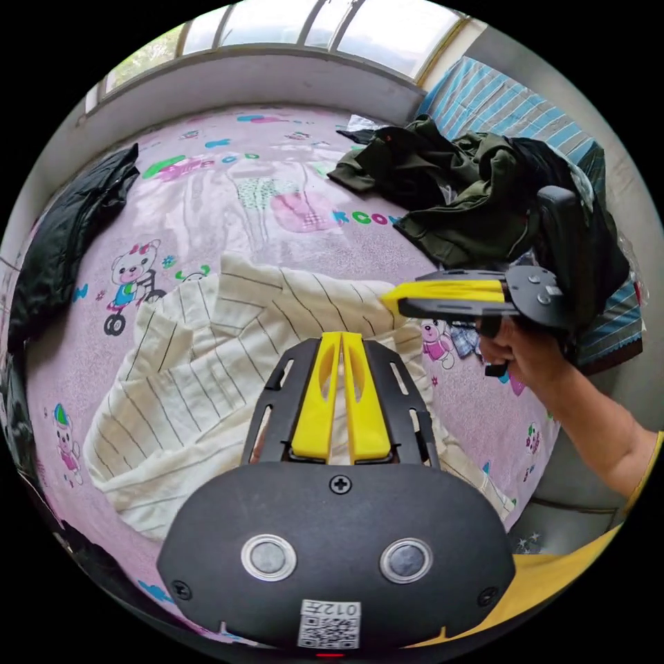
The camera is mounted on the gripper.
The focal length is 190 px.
Which is nearer to the camera, would you say: point (357, 200) or point (294, 457)? Tell me briefly.
Looks like point (294, 457).
Where along the depth axis is point (232, 212), counting from the camera? Answer in a sentence.
The camera is 0.27m from point (232, 212).
From the camera's point of view, is point (321, 188) or point (275, 270) farther away? Answer in a sentence.
Point (321, 188), it's more distant.
